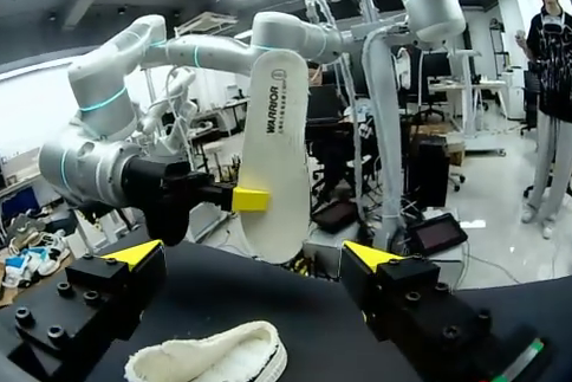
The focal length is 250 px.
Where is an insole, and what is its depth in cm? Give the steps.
Position in the image: (273, 156)
Endpoints: (242, 157), (305, 157)
Size in pixels = 305 - 242 = 63 px
Actual size ≈ 7.1 cm
Distance from the camera = focal length * actual size / size in pixels = 250 * 7.1 / 63 = 28.2 cm
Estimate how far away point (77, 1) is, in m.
2.367
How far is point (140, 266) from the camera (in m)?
0.080
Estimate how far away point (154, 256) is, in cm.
9.3
